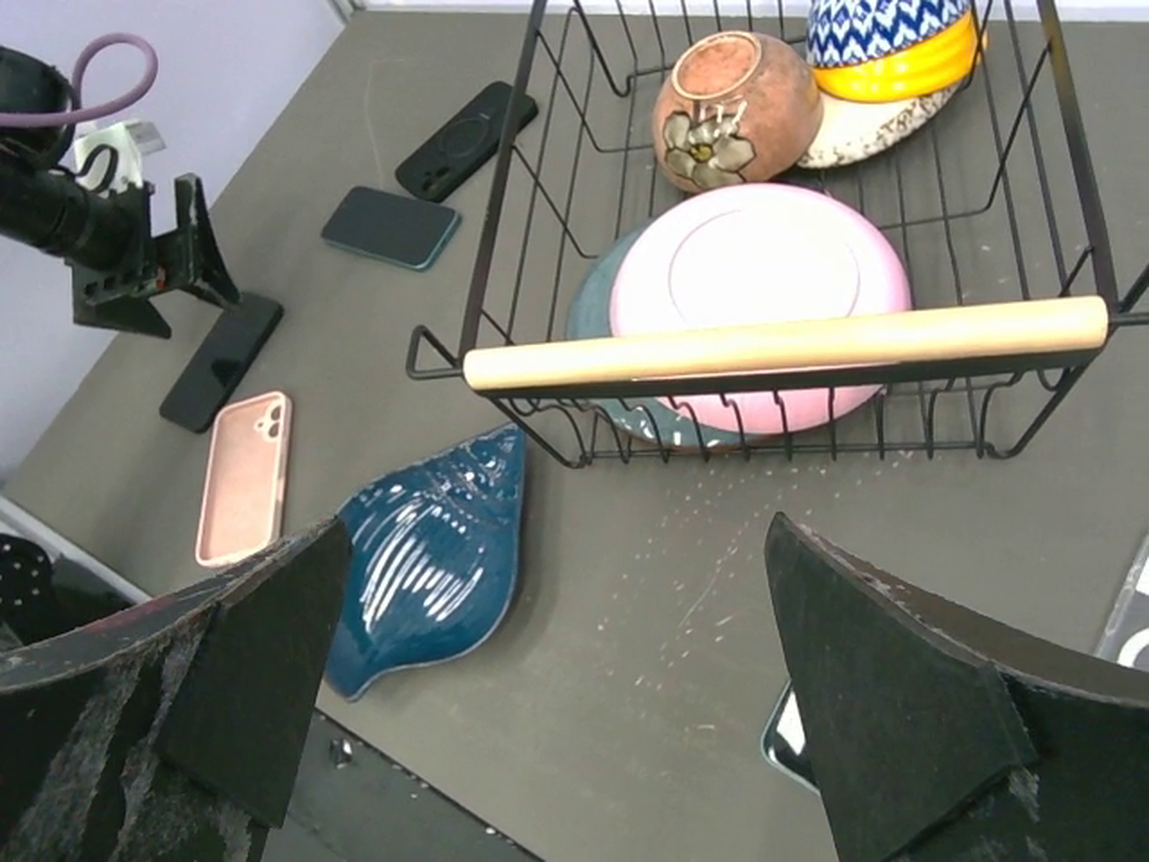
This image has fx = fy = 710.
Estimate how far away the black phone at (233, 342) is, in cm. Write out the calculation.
Physical size: about 14.6 cm
Edge pixels: (179, 424), (264, 297)
Apparent size = sqrt((264 - 179)^2 + (424 - 297)^2) = 153 px
Distance from the camera = focal length * physical size / apparent size = 710 * 14.6 / 153 = 67.8 cm
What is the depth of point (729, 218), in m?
0.477
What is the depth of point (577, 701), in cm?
43.7
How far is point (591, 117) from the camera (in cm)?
66.7
